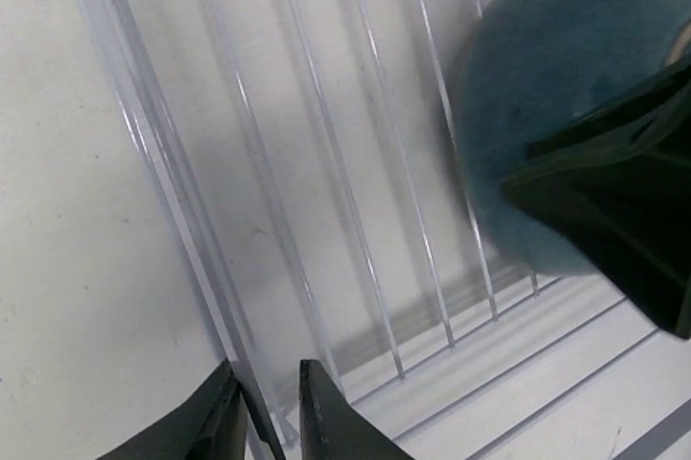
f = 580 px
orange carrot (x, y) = no orange carrot in this image
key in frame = no
